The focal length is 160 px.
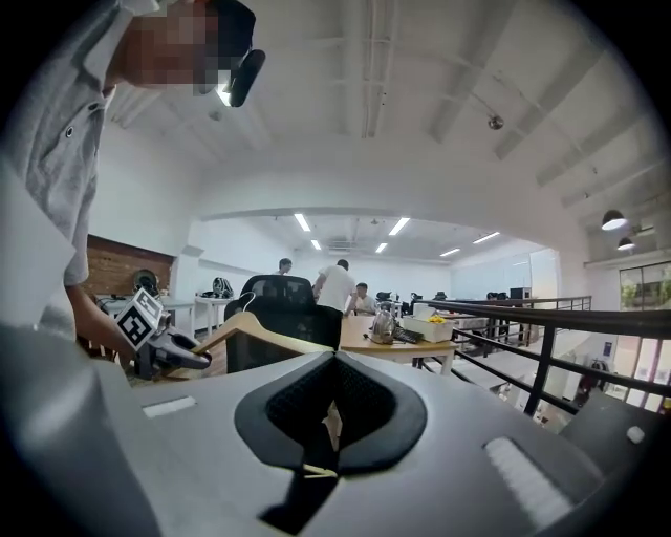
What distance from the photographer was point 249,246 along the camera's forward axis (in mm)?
4069

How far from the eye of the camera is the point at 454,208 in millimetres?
1916

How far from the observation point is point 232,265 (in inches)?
135.08

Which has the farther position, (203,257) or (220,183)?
(203,257)

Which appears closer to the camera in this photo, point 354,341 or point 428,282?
point 354,341

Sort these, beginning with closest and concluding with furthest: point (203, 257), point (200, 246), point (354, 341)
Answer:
point (354, 341), point (200, 246), point (203, 257)

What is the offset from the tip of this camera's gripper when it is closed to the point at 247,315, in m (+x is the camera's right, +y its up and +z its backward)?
(-0.180, -0.033, -0.198)

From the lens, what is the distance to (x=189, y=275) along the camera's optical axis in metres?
2.173

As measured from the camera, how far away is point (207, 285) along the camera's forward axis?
2.729m

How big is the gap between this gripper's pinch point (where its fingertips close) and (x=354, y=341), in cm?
99.1

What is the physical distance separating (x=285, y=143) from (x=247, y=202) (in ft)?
3.889

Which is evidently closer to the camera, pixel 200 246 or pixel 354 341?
pixel 354 341

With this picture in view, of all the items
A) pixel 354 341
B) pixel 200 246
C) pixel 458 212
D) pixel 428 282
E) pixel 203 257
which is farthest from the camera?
pixel 428 282

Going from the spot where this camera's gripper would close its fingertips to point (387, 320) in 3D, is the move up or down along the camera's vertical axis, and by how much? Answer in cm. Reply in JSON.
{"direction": "down", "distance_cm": 25.5}

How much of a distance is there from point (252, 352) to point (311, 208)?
1.874 m

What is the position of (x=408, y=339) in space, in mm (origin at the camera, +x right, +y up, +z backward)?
(510, -460, -1024)

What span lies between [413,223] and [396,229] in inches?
48.38

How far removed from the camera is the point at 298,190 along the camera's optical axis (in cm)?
203.6

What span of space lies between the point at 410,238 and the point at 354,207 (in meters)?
3.729

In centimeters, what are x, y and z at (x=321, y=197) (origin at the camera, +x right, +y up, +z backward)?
(-20.1, 103.4, -200.6)

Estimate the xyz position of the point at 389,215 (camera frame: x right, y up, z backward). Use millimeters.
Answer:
(734, 814, -2056)

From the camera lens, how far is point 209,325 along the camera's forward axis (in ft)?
7.422

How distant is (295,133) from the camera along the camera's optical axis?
6.575 feet

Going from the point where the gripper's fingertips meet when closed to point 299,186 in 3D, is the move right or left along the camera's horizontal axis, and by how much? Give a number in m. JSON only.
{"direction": "left", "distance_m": 0.515}

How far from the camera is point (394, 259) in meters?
5.351

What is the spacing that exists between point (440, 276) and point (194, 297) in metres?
6.955

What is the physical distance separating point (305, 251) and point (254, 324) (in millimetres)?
5722
